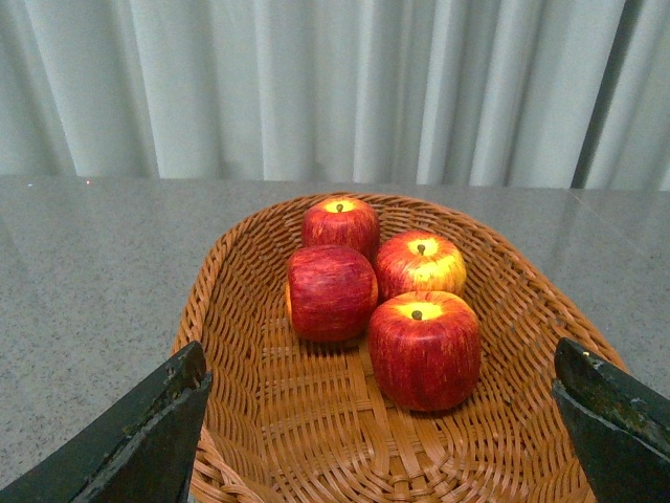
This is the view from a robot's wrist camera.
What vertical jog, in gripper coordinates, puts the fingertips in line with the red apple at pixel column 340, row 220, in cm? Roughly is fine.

7 cm down

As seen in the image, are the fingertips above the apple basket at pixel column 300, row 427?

yes

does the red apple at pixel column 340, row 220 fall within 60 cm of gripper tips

yes

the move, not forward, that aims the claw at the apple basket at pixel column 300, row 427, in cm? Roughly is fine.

3 cm to the left and 14 cm down

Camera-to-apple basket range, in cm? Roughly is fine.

about 25 cm

